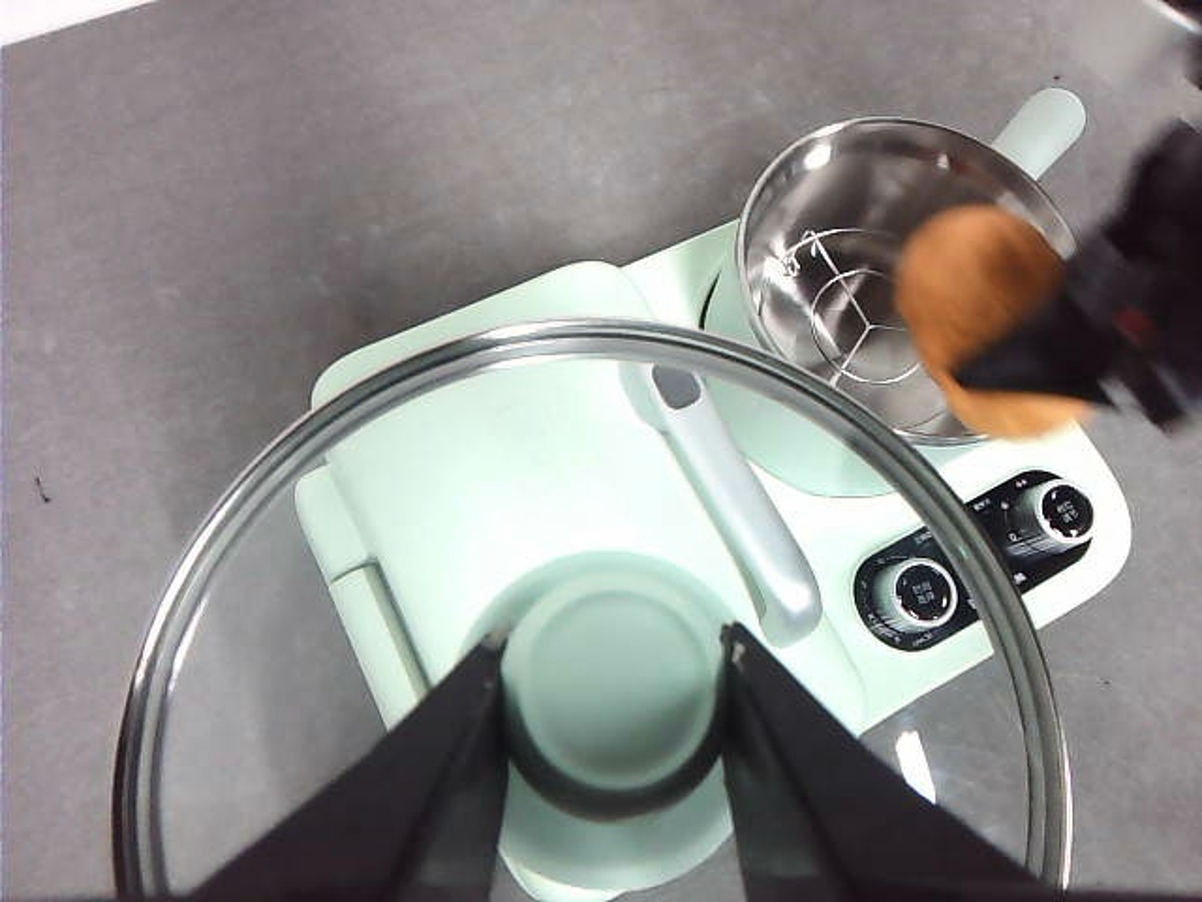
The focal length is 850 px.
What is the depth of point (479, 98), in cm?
54.4
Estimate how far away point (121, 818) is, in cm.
13.6
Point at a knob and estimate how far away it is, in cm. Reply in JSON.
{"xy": [915, 596], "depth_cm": 39.5}
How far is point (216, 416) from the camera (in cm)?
46.2
